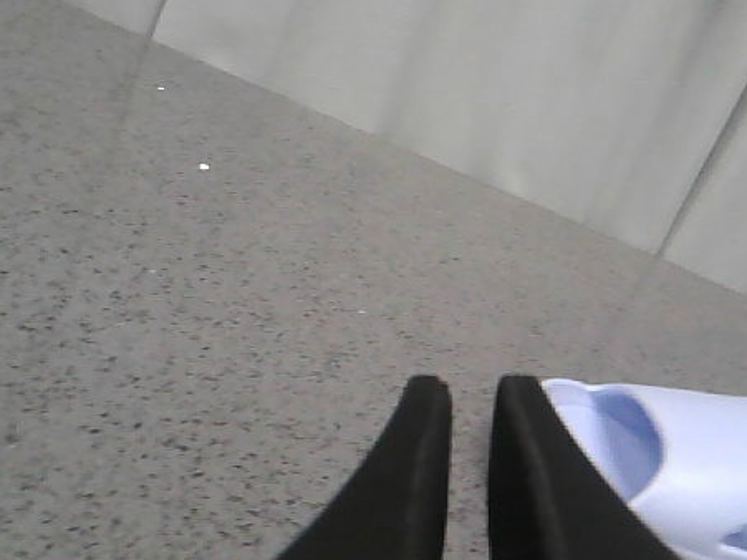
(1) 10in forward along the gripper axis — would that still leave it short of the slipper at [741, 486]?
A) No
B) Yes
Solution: A
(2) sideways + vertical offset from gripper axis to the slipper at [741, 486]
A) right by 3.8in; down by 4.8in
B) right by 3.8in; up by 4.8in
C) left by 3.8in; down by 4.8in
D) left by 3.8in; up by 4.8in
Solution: A
